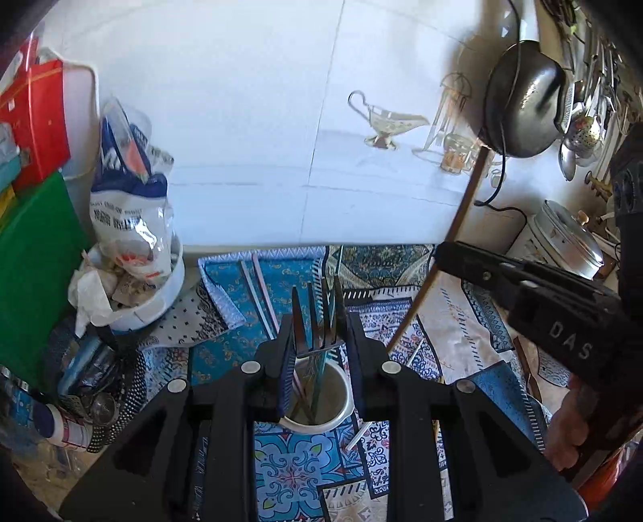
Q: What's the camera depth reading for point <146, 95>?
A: 21.2cm or so.
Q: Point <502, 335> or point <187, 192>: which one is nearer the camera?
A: Point <187, 192> is nearer the lens.
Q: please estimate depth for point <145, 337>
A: Maybe 26.6cm.
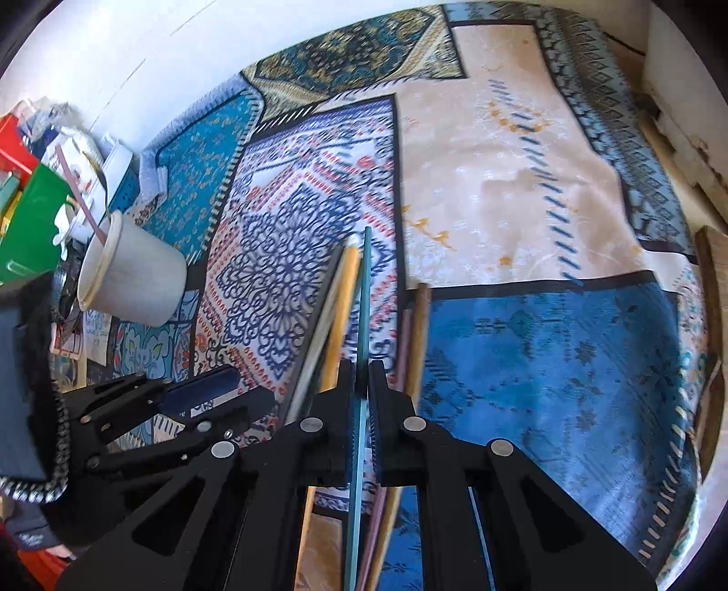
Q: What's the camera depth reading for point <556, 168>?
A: 14.0cm or so.
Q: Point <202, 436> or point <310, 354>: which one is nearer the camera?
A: Point <202, 436> is nearer the lens.
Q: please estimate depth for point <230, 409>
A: Maybe 12.3cm.
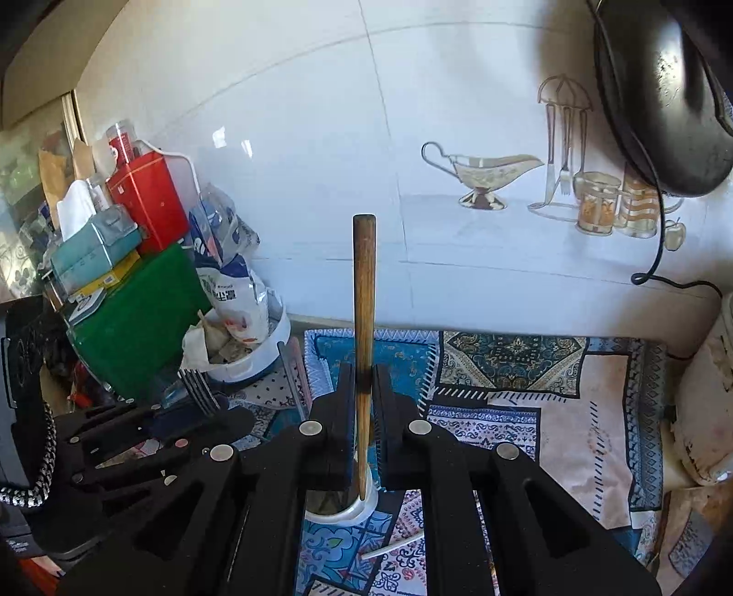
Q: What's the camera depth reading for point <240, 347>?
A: 44.8cm or so.
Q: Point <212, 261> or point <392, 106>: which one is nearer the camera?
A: Point <392, 106> is nearer the lens.
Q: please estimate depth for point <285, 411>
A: Maybe 42.4cm.
